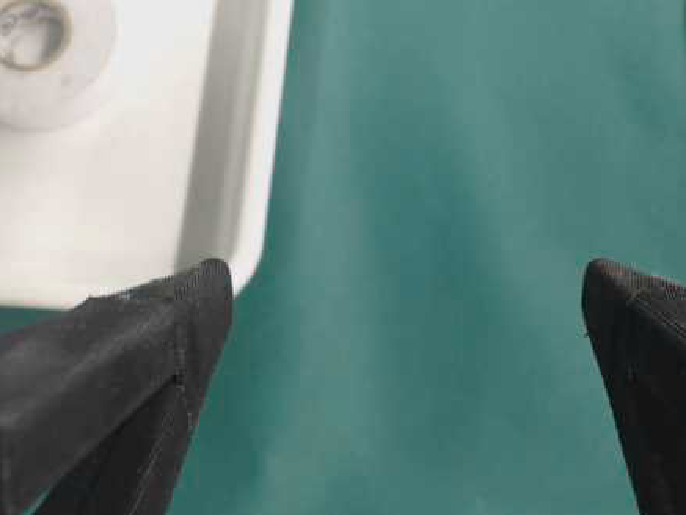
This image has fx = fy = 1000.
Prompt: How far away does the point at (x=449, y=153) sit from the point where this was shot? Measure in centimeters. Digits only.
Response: 44.4

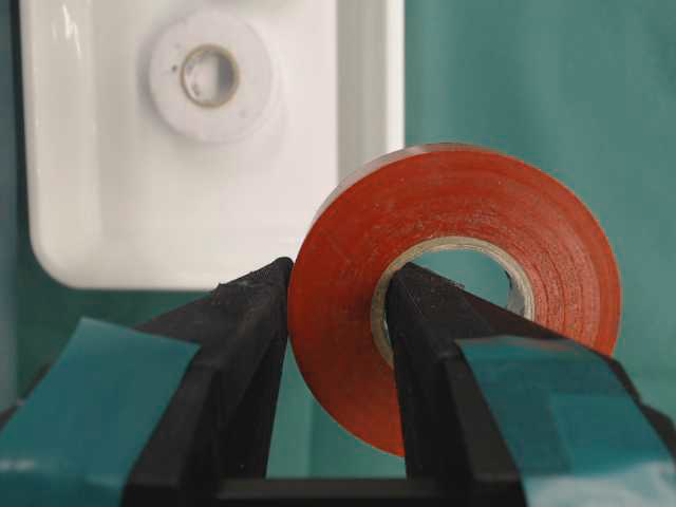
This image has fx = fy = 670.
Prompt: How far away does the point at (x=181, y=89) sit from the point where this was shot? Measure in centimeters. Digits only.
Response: 40.6

